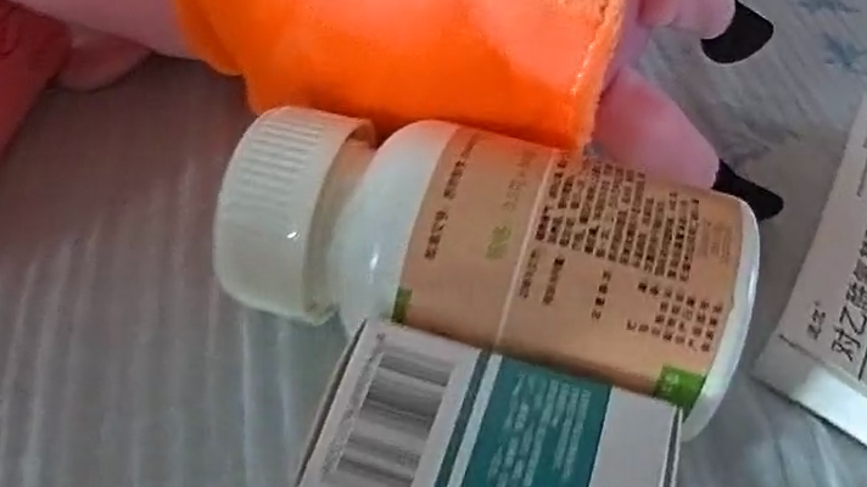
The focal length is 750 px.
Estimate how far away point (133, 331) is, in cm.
16.6
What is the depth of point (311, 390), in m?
0.161
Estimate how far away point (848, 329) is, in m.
0.162
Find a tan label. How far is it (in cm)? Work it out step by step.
Location: (576, 263)
Opposite edges: (419, 216), (731, 310)
Size in the image = √((731 − 419)² + (310 − 216)²) = 326 px
Actual size ≈ 5.7 cm
Distance from the camera = focal length × actual size / size in the image = 750 × 5.7 / 326 = 13.1 cm
